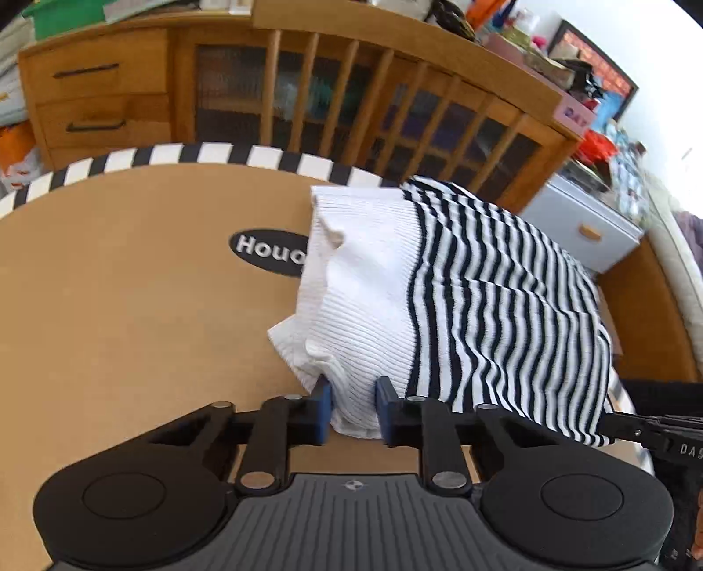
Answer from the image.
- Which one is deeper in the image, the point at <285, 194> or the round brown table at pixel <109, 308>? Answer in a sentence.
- Ranking the round brown table at pixel <109, 308> and the point at <285, 194> by depth, the farther comes out as the point at <285, 194>.
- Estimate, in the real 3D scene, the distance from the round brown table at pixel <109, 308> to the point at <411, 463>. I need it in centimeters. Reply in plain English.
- Straight-line distance, the round brown table at pixel <109, 308> to the point at <411, 463>: 19 cm.
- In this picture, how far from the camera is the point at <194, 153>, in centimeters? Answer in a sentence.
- The point at <194, 153> appears at a camera distance of 23 cm.
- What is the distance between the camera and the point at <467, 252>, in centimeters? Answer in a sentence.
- The range from the camera to the point at <467, 252> is 22 cm.
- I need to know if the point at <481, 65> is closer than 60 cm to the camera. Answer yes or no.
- Yes
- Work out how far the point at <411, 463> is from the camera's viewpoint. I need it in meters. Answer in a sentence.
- Relative to the camera, the point at <411, 463> sits at a depth of 0.16 m.
